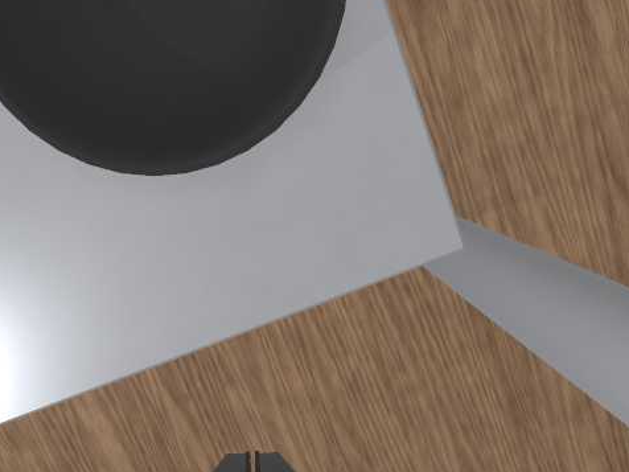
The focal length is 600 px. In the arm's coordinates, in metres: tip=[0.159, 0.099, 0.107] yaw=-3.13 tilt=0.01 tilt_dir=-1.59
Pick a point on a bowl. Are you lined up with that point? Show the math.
Bowl: at (149, 44)
Going straight down, the gripper lands at: (246, 250)
Gap right in the picture ≈ -0.043 m
Gap up in the picture ≈ 0.101 m
Picture right, in the arm's axes = (cos(yaw), sin(yaw)) = (cos(-3.13), sin(-3.13)) = (-1.000, -0.012)
Picture up, in the arm's axes = (-sin(yaw), cos(yaw)) = (0.012, -1.000)
Move = gap right × picture right + gap up × picture up = -0.043 × (-1.000, -0.012) + 0.101 × (0.012, -1.000) = (0.044, -0.100) m
Target = tip + move = (0.159, 0.099) + (0.044, -0.100) = (0.203, -0.001) m
Length of the move = √(0.044² + (-0.100)²) = 0.109 m
Lined up (within 0.02 m)? 0.109 ≥ 0.02, so no
